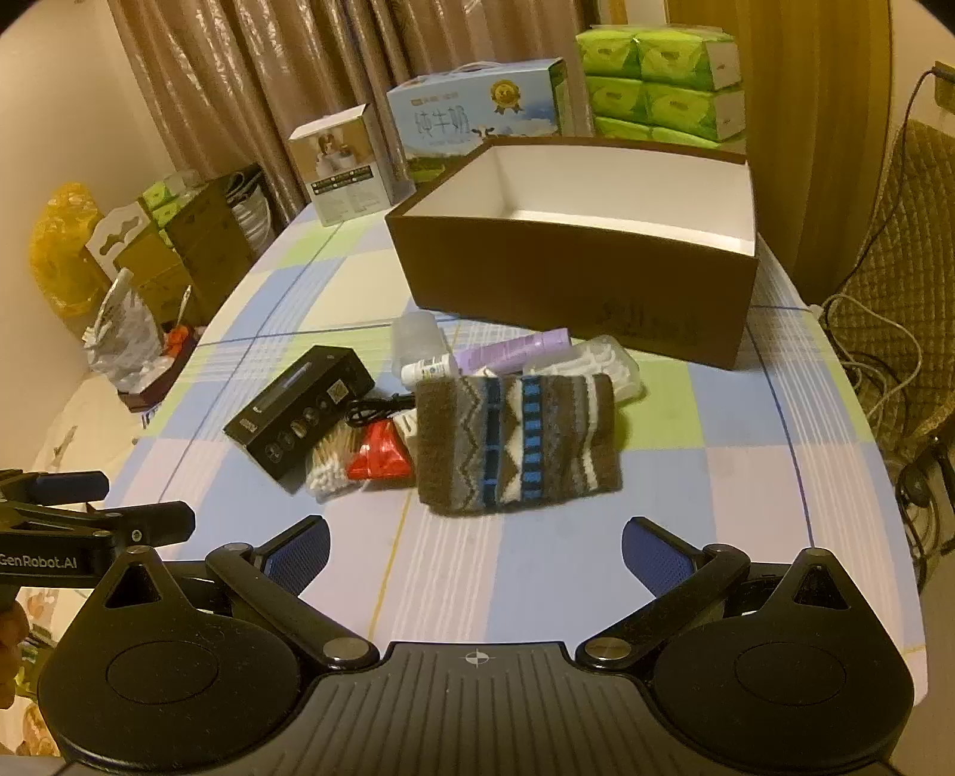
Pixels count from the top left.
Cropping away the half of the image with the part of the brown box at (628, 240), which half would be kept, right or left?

left

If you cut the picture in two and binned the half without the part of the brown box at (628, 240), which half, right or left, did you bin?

left

